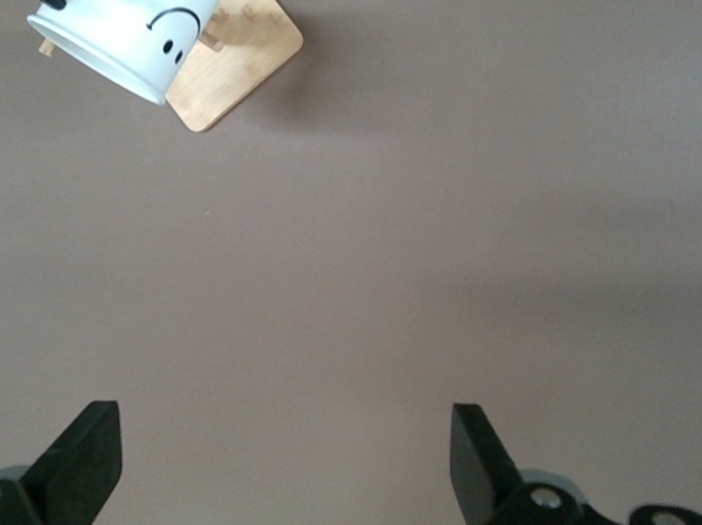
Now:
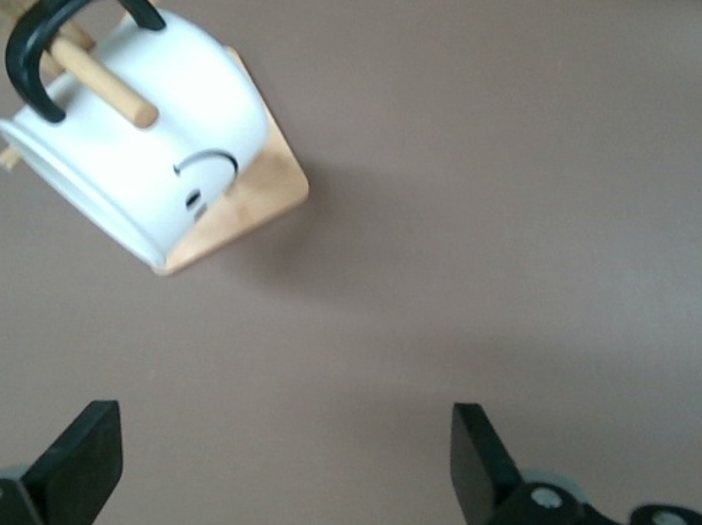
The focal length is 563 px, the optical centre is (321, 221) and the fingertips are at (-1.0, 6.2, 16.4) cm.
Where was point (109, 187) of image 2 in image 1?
[104, 45]
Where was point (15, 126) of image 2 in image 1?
[38, 17]
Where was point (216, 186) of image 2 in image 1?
[185, 35]
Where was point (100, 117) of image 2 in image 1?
out of view
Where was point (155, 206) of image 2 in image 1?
[142, 55]
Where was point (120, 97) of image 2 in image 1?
out of view
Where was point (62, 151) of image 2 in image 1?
[72, 28]
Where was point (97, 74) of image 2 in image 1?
out of view
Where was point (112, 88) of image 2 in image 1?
out of view
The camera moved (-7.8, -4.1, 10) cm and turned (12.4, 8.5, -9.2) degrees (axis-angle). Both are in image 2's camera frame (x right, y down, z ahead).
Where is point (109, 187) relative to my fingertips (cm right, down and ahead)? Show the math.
Match in image 1: (104, 45)
Lens distortion: small
Without the rotation = (104, 45) rotated by (-12.4, -8.5, 9.2) degrees = (38, 126)
Disparity in x = 38 − 109 = -71 px
Pixels from centre = 38 − 321 = -283 px
Depth = (focal length × move right − pixels from centre × move ahead) ÷ disparity = (563 × (-7.8) − (-283) × 10) ÷ (-71) = (-4391.4 − (-2830)) ÷ (-71) = -1561.4 ÷ (-71) = 22.0 cm
Right of the camera = (x − centre x) × depth ÷ focal length = (109 − 321) × 22.0 ÷ 563 = -8.3 cm
Down from the camera = (y − centre y) × depth ÷ focal length = (187 − 221) × 22.0 ÷ 563 = -1.3 cm
From the fingertips = (right, down, depth) − fingertips = (-8.3, -1.3, 22.0) − (-1.0, 6.2, 16.4) = (-7.3, -7.5, 5.6) cm
Would closing now pinch that exact spot? no
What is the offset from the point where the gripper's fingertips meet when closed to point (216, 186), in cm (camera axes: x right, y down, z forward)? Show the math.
Match in image 1: (185, 35)
Lens distortion: small
Without the rotation = (185, 35) rotated by (-12.4, -8.5, 9.2) degrees = (125, 132)
Disparity in x = 125 − 216 = -91 px
Pixels from centre = 125 − 321 = -196 px
Depth = (focal length × move right − pixels from centre × move ahead) ÷ disparity = (563 × (-7.8) − (-196) × 10) ÷ (-91) = (-4391.4 − (-1960)) ÷ (-91) = -2431.4 ÷ (-91) = 26.7 cm
Right of the camera = (x − centre x) × depth ÷ focal length = (216 − 321) × 26.7 ÷ 563 = -5.0 cm
Down from the camera = (y − centre y) × depth ÷ focal length = (186 − 221) × 26.7 ÷ 563 = -1.7 cm
From the fingertips = (right, down, depth) − fingertips = (-5.0, -1.7, 26.7) − (-1.0, 6.2, 16.4) = (-4.0, -7.9, 10.3) cm
Would closing now pinch that exact spot? no
